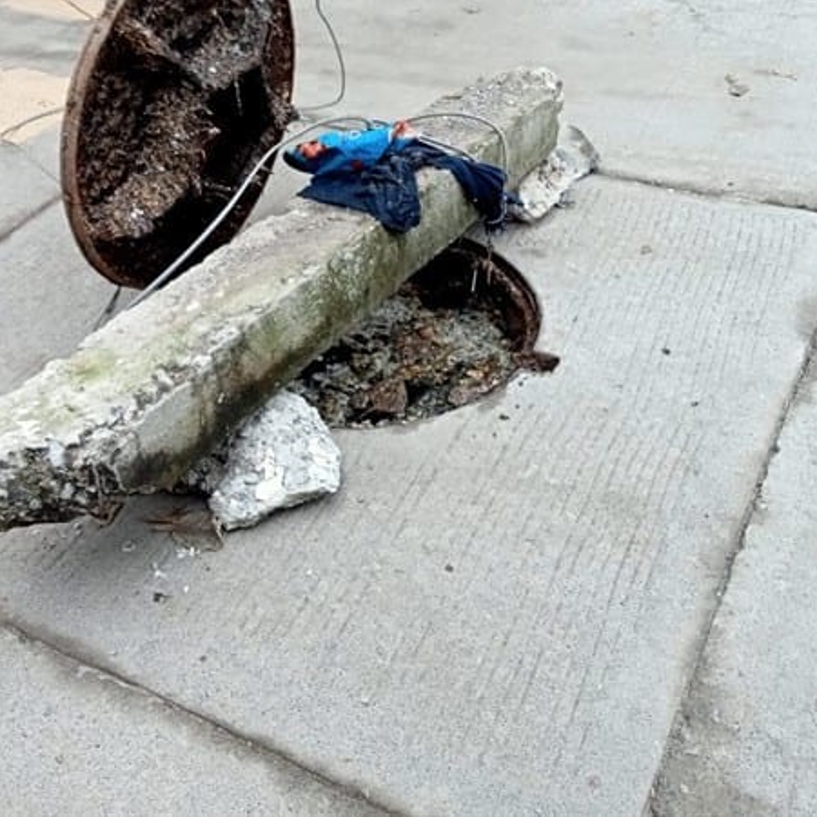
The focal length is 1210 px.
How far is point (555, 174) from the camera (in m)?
3.789
